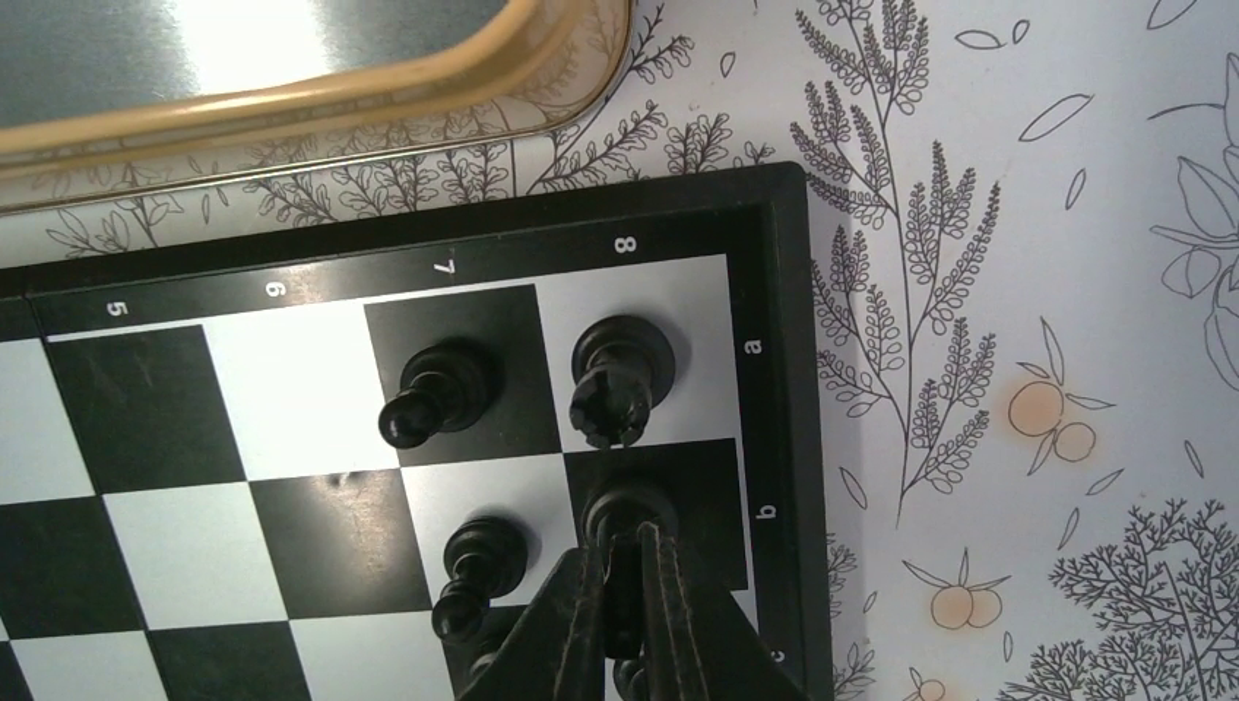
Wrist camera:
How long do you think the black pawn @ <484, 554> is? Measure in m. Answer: 0.023 m.
